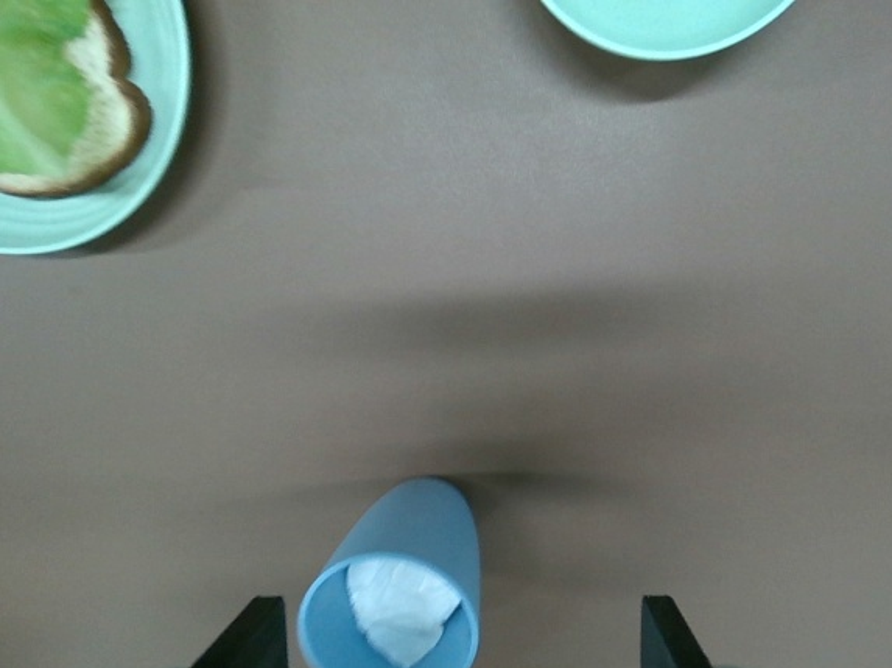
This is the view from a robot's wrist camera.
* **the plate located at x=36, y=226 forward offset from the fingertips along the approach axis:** 16 cm
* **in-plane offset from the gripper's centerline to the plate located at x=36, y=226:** left by 23 cm / up by 13 cm
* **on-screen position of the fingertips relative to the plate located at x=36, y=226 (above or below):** below
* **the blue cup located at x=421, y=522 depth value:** 29 cm
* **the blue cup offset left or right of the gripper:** left by 3 cm
